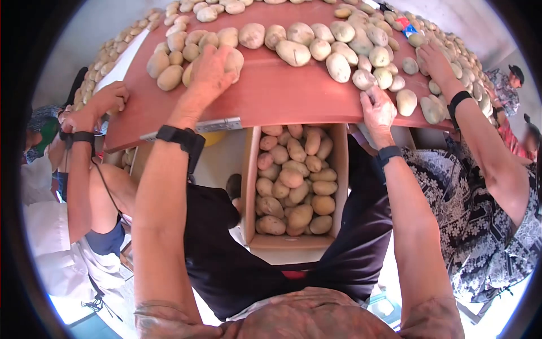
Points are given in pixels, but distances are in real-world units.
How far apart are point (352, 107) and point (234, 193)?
0.493 meters

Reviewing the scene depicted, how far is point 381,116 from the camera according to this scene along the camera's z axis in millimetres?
306

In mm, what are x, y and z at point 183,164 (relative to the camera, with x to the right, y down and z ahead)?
(-147, -15, 218)

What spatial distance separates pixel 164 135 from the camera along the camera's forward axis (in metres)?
0.190

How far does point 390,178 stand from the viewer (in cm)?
28.9

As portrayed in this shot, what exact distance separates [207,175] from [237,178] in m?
0.156

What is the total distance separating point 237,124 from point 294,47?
0.678 ft

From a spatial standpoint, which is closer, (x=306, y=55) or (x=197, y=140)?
(x=197, y=140)

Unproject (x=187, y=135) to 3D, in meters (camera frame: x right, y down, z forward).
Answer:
(-0.138, -0.055, 0.211)

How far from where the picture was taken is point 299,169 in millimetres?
540

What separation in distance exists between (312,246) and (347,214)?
15.1cm

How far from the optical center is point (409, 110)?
12.52 inches

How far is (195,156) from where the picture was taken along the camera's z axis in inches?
10.38

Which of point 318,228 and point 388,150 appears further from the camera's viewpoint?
point 318,228

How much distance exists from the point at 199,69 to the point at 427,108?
0.550 meters

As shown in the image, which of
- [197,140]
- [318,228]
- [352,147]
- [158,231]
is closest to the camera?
[158,231]

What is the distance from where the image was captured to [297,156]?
1.768 feet

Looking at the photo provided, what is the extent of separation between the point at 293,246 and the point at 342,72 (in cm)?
47.9

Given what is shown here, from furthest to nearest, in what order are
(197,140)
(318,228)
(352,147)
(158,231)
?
(352,147)
(318,228)
(197,140)
(158,231)

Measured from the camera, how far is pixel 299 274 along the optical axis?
15.30 inches

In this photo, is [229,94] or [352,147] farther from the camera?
[352,147]

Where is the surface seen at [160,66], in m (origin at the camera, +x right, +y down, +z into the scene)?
(-0.283, -0.244, 0.253)

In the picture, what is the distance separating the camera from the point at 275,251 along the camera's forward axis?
1.494ft
